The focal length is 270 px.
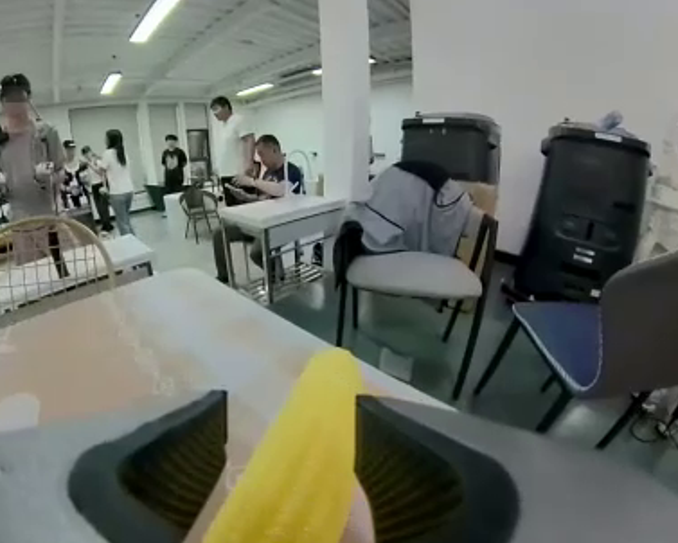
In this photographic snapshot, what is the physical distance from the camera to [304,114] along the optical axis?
505.0 centimetres

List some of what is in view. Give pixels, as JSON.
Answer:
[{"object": "corn", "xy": [283, 504]}]

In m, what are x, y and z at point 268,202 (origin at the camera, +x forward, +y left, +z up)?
(1.707, 0.456, 0.463)

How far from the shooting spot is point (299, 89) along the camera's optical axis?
461.9 centimetres

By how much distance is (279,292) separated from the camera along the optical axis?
171.4 cm

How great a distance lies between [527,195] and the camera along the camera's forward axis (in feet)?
6.036

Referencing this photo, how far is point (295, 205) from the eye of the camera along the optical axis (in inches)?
61.68

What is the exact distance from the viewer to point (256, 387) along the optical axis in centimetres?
18.9

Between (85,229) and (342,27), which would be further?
(342,27)

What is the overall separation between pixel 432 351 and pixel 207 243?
299.7cm

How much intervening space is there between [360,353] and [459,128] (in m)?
1.261

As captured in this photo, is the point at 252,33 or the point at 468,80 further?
the point at 252,33

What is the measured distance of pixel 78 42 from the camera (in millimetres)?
1610

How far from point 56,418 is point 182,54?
4.774m

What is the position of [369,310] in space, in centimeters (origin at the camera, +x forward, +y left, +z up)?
(147.1, -16.7, -20.8)

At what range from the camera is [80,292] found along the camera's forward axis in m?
0.681

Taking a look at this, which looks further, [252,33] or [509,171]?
[252,33]

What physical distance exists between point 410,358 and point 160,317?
1058 mm
